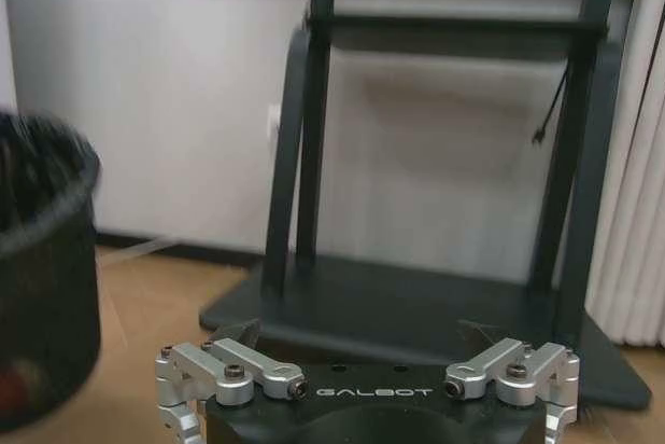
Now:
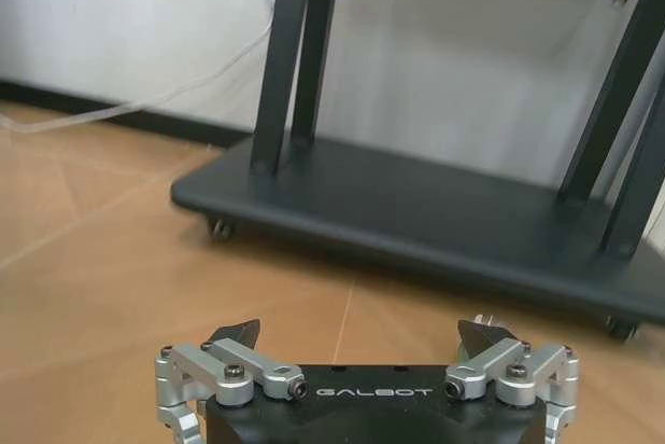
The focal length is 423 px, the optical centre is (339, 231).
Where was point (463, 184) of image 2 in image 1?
[441, 288]
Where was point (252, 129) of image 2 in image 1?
[264, 253]
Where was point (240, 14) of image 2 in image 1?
[252, 164]
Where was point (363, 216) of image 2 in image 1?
[350, 326]
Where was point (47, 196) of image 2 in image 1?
[102, 324]
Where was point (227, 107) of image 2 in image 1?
[244, 234]
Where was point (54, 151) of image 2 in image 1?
[105, 283]
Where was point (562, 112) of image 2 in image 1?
[521, 219]
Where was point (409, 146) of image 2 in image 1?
[397, 256]
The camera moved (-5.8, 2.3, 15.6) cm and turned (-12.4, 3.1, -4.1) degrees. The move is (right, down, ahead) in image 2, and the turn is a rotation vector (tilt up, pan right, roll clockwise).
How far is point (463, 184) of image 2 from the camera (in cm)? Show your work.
Match in image 1: (441, 288)
Lens distortion: small
With the camera's turn undone = (441, 288) rotated by (12.4, -3.1, 4.1) degrees = (415, 202)
Parallax in x = 415 - 463 = -48 px
Pixels from centre = 415 - 339 = 76 px
Depth = (focal length * move right - pixels from centre * move ahead) / parallax = (423 * (-5.8) - 76 * 15.6) / (-48) = (-2453.4 - 1185.6) / (-48) = -3639 / (-48) = 75.8 cm
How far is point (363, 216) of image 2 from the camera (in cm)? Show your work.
Match in image 1: (350, 326)
Lens distortion: small
With the camera's turn undone = (350, 326) rotated by (12.4, -3.1, 4.1) degrees = (324, 233)
Parallax in x = 324 - 363 = -39 px
Pixels from centre = 324 - 339 = -15 px
Depth = (focal length * move right - pixels from centre * move ahead) / parallax = (423 * (-5.8) - (-15) * 15.6) / (-39) = (-2453.4 - (-234)) / (-39) = -2219.4 / (-39) = 56.9 cm
